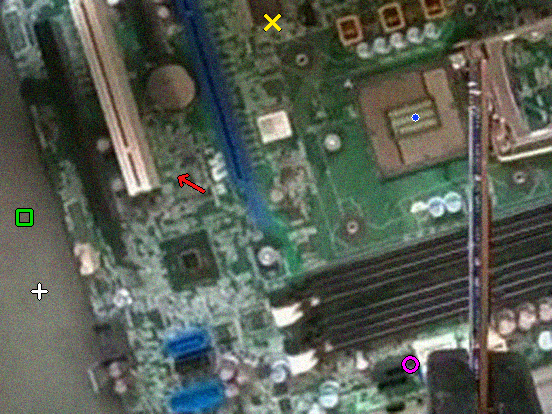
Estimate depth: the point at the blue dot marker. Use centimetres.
35.3 centimeters.

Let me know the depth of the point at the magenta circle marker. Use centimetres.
37.0 centimeters.

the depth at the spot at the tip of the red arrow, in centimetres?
37.6 centimeters.

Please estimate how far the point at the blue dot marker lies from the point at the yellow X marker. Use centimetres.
7.3 centimeters.

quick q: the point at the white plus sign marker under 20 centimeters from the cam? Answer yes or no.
No.

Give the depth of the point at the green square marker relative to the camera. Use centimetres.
36.4 centimeters.

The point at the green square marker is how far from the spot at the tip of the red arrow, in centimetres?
6.3 centimeters.

